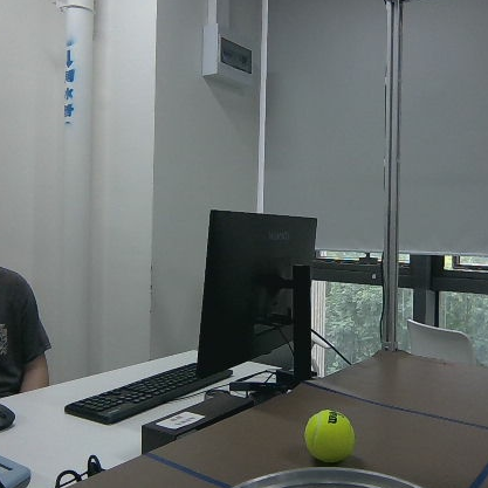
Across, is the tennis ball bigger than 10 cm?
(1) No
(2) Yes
(1) No
